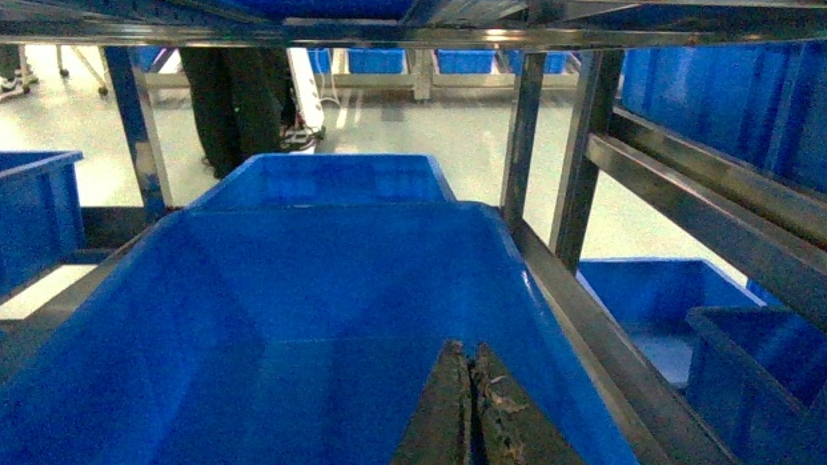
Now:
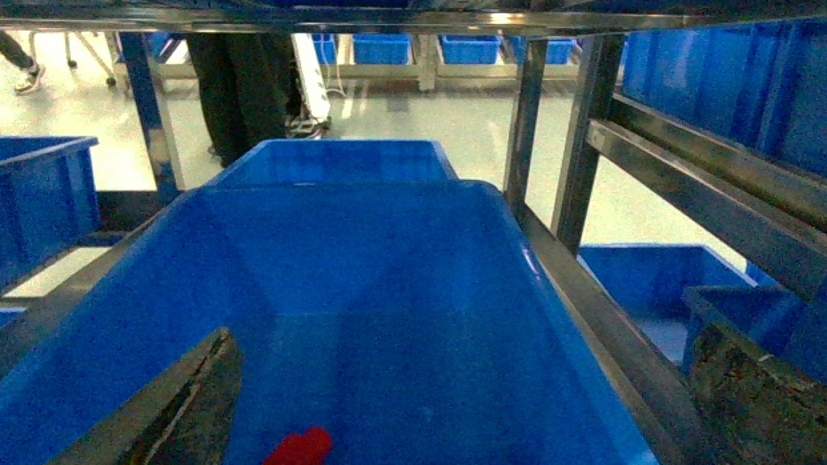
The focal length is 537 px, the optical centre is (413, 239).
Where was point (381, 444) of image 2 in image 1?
out of view
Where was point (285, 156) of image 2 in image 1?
[277, 171]
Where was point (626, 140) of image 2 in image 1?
[626, 155]
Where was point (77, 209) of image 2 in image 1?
[60, 227]
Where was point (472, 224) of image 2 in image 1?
[469, 247]
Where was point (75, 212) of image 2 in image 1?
[57, 230]
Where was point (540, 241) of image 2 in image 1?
[538, 259]
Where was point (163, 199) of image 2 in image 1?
[150, 214]
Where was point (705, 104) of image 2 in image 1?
[708, 119]
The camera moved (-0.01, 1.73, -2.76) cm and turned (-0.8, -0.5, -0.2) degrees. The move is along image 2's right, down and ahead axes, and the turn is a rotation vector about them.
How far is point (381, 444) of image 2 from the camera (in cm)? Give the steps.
Match in image 1: out of view, so can't triangulate
Estimated depth ≈ 46.5 cm
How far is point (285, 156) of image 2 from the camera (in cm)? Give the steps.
Match in image 1: (277, 171)
Lens distortion: small
Corrected for the turn = (277, 171) rotated by (0.8, 0.5, 0.2) degrees = (282, 163)
Disparity in y = 163 - 156 = 7 px, too small to triangulate
Estimated depth ≈ 100.5 cm
